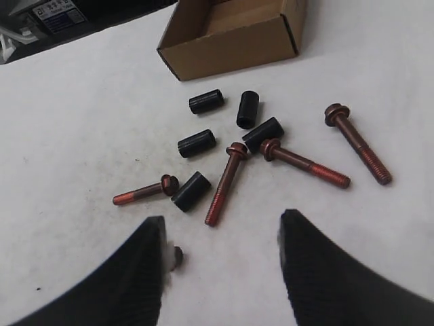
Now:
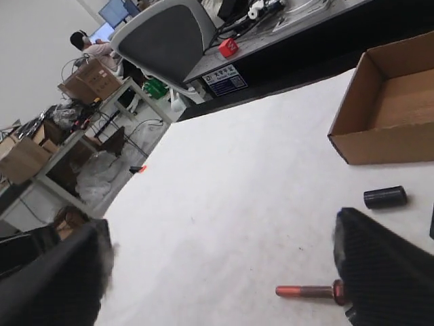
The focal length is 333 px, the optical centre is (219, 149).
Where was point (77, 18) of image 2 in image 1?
out of view
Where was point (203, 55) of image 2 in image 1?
out of view
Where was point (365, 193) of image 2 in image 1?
[189, 100]
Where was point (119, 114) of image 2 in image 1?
out of view
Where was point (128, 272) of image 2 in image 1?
out of view
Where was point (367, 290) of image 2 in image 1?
on the gripper
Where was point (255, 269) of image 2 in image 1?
[93, 189]
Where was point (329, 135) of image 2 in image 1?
[158, 49]
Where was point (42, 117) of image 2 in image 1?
out of view
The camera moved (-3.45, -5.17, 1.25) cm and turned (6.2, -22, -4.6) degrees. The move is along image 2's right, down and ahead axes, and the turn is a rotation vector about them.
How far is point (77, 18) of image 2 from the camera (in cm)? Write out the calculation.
Match in image 1: out of view, so can't triangulate
Estimated depth ~ 426.0 cm
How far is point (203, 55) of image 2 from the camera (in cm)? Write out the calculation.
Match in image 1: out of view, so can't triangulate
Estimated depth ~ 96.7 cm
